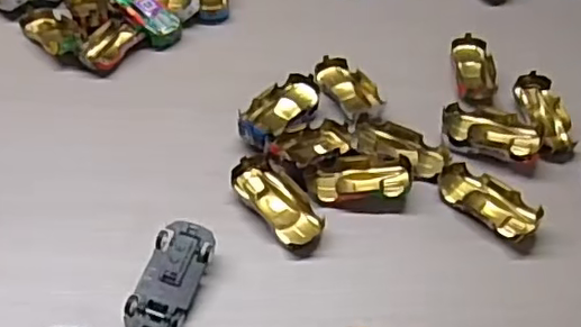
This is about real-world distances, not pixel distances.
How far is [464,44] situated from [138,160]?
26.0 cm

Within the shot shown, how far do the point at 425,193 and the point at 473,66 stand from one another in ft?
0.431

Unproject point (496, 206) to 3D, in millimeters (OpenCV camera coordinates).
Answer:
(125, 26, 418)

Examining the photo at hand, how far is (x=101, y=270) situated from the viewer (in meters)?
0.383

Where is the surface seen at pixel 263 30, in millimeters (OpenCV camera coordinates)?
(-21, -102, 526)

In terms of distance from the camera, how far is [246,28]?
1.737ft

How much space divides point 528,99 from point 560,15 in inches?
5.09

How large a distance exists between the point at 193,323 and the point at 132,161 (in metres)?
0.120

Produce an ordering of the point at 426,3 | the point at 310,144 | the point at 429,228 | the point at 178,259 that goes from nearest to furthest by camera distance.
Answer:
the point at 178,259
the point at 429,228
the point at 310,144
the point at 426,3

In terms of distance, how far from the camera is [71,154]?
44.0 cm

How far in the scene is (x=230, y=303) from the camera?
37.7 centimetres

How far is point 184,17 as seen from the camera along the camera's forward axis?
517 mm

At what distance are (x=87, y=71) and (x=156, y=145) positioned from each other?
0.088m

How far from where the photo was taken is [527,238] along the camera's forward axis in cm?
40.9

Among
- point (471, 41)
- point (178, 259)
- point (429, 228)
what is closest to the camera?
point (178, 259)

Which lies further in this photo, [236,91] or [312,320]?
[236,91]

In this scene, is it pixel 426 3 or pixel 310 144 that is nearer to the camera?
pixel 310 144

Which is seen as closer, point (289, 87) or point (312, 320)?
point (312, 320)

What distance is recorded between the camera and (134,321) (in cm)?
35.5

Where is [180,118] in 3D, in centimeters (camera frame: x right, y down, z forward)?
(-7.4, -3.0, 46.0)

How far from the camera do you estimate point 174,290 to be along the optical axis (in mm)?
362

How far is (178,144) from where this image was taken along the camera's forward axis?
445mm
